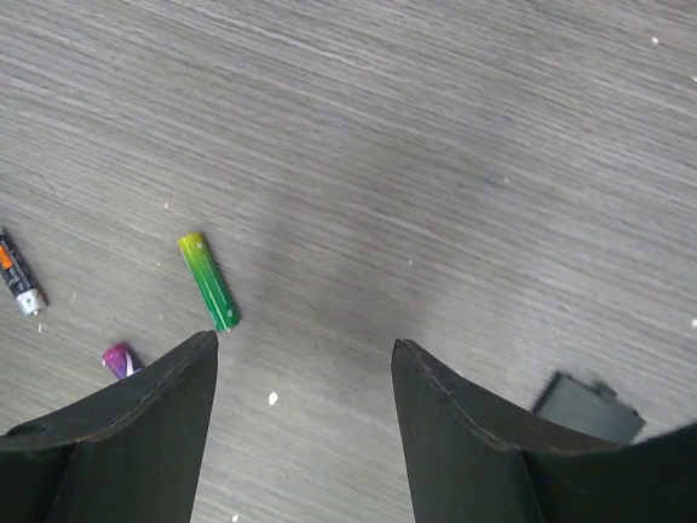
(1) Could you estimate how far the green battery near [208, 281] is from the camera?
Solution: 198 millimeters
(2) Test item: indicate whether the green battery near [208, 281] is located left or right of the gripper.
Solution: left
